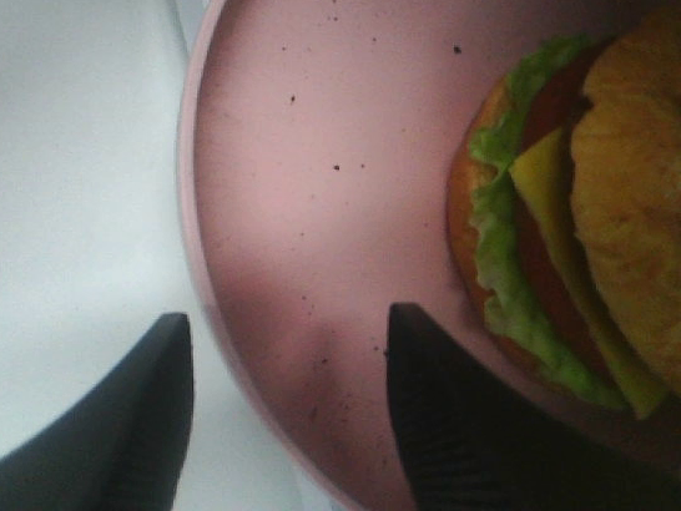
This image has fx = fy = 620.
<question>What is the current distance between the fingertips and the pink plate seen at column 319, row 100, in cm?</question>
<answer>8.7</answer>
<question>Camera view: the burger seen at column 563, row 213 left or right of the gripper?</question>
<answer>right</answer>
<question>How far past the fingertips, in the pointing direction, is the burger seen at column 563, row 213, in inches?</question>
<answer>2.1</answer>
